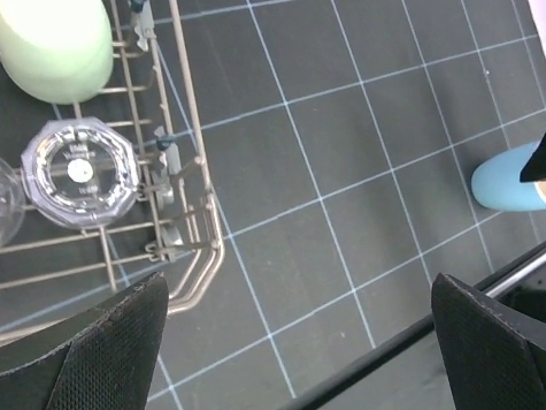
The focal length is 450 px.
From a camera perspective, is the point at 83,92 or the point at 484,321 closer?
the point at 484,321

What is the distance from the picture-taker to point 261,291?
45.6 centimetres

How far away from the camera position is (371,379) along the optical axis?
488mm

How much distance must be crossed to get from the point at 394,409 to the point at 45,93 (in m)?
0.462

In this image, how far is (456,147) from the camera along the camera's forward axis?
578 mm

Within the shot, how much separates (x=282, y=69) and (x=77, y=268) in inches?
11.22

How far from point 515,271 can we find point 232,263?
399mm

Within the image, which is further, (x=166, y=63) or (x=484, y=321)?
(x=166, y=63)

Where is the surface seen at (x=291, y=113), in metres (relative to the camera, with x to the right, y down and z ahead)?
(0.020, -0.098, 0.493)

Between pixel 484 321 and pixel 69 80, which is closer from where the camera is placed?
pixel 484 321

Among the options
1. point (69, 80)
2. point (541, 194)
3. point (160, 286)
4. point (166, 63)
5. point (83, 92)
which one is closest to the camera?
point (160, 286)

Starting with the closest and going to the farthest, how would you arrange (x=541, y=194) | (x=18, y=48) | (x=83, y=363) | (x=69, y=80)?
(x=83, y=363) → (x=18, y=48) → (x=69, y=80) → (x=541, y=194)

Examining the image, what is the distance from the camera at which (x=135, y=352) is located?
122 millimetres

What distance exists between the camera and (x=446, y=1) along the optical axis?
1.972 ft

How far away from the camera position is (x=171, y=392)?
41.3cm

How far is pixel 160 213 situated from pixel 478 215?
406mm

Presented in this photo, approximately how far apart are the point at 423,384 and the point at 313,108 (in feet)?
1.132

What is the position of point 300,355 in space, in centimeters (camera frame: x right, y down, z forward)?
(2.9, 15.7, 46.4)

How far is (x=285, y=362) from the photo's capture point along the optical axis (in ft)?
1.499

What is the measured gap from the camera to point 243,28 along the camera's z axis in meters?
0.484

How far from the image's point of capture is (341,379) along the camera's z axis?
1.570 ft

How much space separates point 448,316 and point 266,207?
347 mm

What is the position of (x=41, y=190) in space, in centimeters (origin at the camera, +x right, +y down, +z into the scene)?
(-13.8, -0.8, 28.0)
